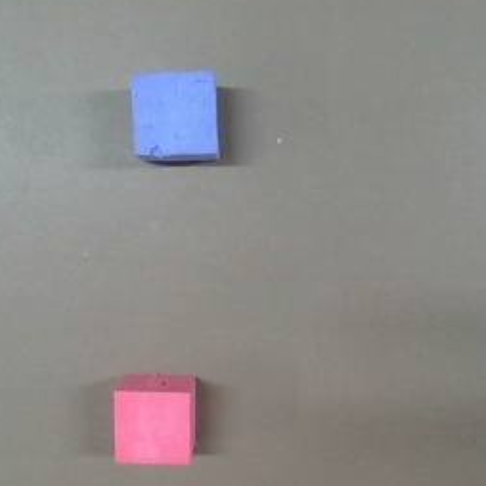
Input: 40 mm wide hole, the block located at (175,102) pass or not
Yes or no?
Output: No.
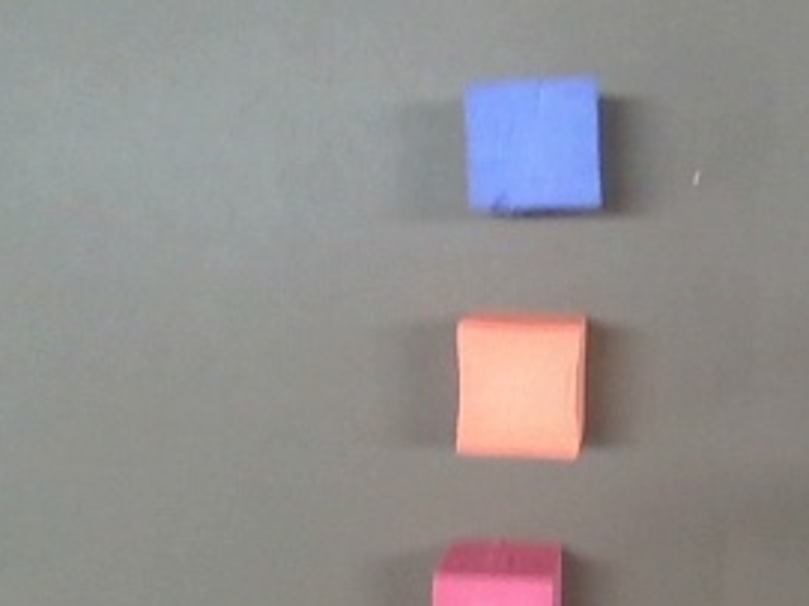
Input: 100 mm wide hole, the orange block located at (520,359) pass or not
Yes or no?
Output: Yes.
